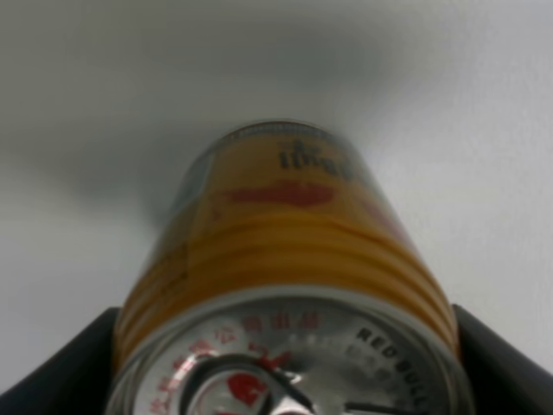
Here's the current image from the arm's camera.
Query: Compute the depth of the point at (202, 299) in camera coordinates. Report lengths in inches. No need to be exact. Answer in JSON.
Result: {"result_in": 3}
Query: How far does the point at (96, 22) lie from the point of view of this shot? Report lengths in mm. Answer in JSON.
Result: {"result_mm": 142}
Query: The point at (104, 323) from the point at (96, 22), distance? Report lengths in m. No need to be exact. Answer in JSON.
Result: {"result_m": 0.08}
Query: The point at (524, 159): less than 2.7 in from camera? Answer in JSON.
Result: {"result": false}
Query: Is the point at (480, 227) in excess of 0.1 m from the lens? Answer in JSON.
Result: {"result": true}
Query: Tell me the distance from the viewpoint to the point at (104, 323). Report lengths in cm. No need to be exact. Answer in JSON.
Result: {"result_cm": 10}
